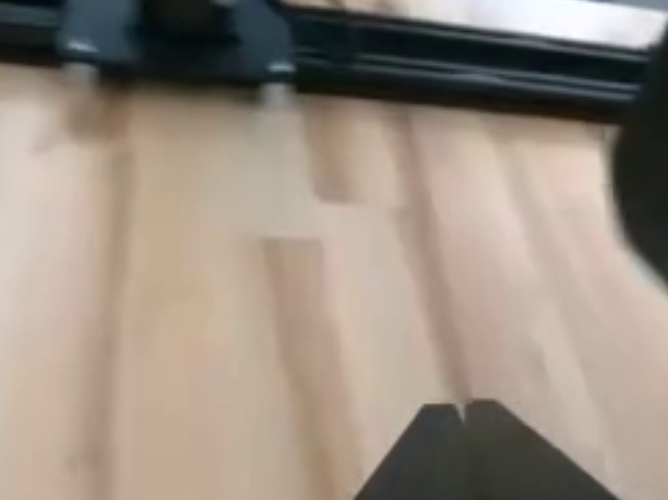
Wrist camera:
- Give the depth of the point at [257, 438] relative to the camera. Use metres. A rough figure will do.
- Approximately 0.34 m.
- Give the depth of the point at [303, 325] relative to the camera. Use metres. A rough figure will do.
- Approximately 0.39 m.
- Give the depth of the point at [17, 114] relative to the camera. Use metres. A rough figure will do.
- Approximately 0.47 m.
